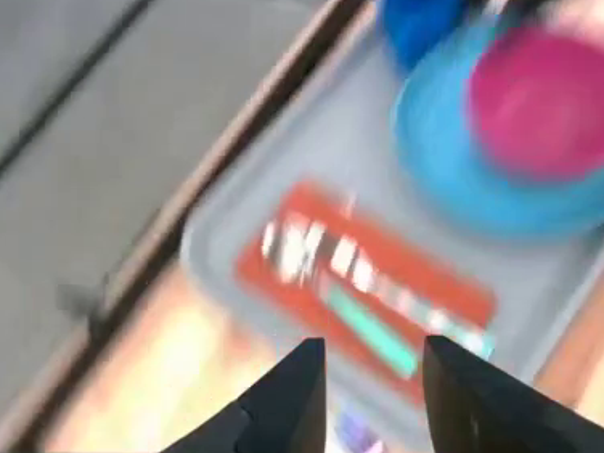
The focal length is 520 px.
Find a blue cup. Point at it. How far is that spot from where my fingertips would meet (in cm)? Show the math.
Where the fingertips would meet: at (379, 361), depth ≈ 11.0 cm
Blue cup: at (424, 10), depth ≈ 52.0 cm
Forward = object depth − fingertip depth = 52.0 − 11.0 = 41.0 cm
Right of the fingertips ≈ 8.4 cm
Down from the fingertips ≈ -28.0 cm
Distance = √(forward² + right² + down²) = √(41.0² + 8.4² + (-28.0)²) = 50.4 cm
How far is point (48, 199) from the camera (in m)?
1.747
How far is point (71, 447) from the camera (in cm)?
49.0
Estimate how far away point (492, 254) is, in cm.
49.0
